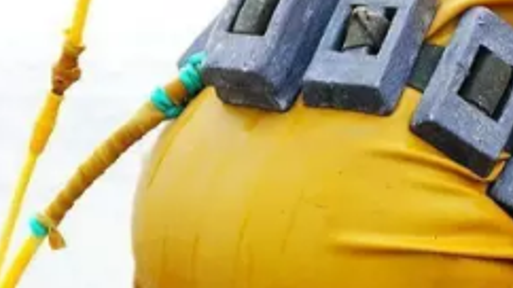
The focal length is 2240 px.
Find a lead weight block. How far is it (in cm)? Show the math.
Location: (478, 90)
Edge pixels: (452, 157), (503, 20)
Size in pixels = sqrt((503 - 452)**2 + (157 - 20)**2) = 146 px
Real size ~ 14.5 cm
Depth = focal length * real size / size in pixels = 2240 * 14.5 / 146 = 222.5 cm
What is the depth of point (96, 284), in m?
2.986
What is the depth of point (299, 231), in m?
2.180
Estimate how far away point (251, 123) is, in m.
2.265
